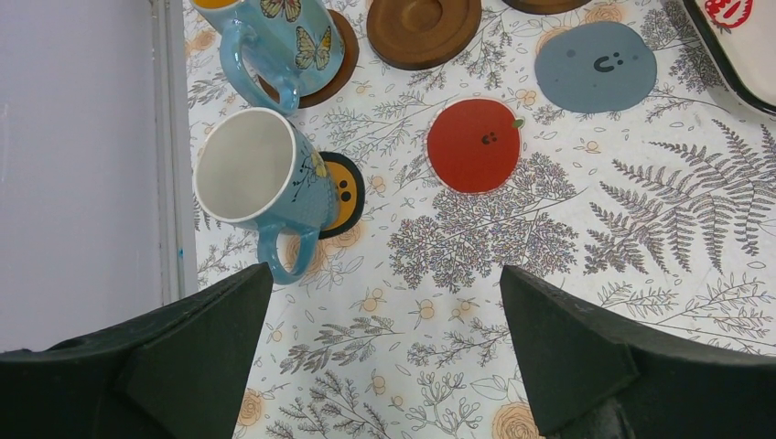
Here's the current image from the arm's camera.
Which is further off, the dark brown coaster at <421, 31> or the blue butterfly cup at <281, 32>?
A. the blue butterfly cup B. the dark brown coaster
B

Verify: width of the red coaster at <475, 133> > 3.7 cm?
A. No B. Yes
B

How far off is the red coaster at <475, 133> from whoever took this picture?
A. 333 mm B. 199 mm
A

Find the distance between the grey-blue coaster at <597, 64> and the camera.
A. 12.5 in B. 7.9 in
A

